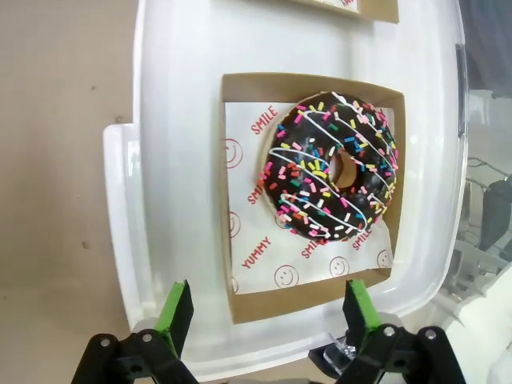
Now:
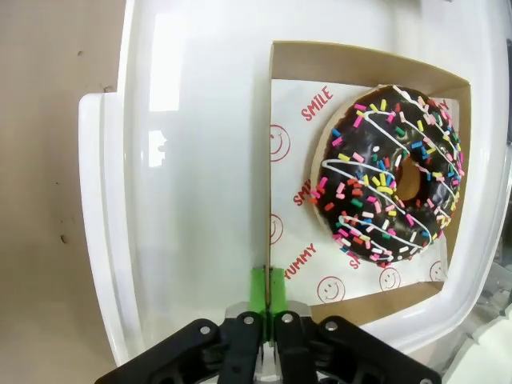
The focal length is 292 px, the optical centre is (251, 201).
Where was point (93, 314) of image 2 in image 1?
[111, 310]
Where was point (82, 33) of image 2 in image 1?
[95, 71]
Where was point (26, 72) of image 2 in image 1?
[44, 103]
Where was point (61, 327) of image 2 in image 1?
[81, 326]
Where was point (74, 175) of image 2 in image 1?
[94, 190]
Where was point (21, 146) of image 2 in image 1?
[44, 167]
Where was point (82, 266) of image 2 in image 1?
[102, 267]
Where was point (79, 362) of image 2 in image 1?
hidden
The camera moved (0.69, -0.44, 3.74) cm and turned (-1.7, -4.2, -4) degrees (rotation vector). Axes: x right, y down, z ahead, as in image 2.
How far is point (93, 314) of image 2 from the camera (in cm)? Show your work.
Same point in image 1: (111, 310)
Lens distortion: too large to triangulate
Depth ≈ 15.0 cm
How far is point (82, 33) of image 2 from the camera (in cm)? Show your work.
Same point in image 1: (95, 71)
Lens distortion: too large to triangulate
Depth ≈ 10.8 cm
